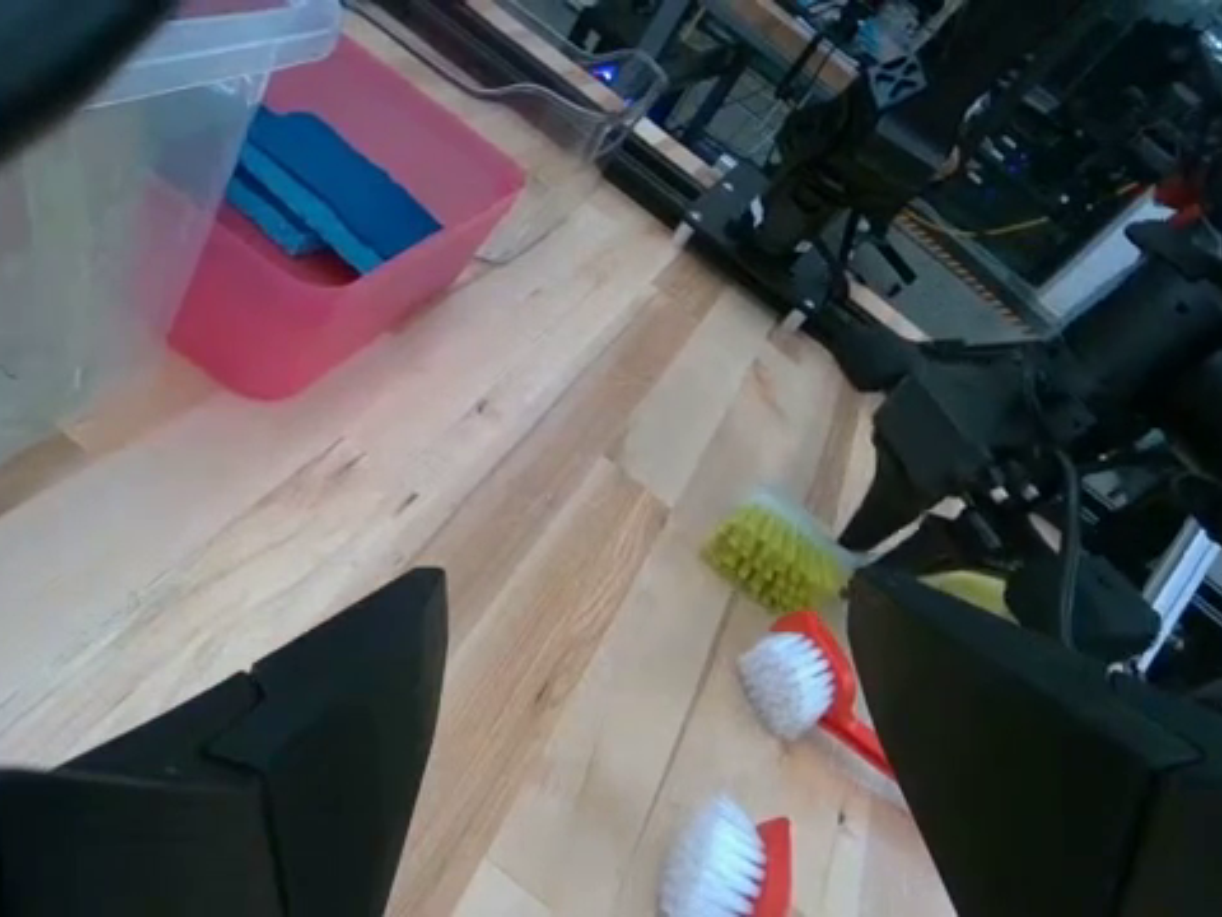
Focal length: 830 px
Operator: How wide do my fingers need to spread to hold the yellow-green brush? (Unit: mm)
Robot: 64
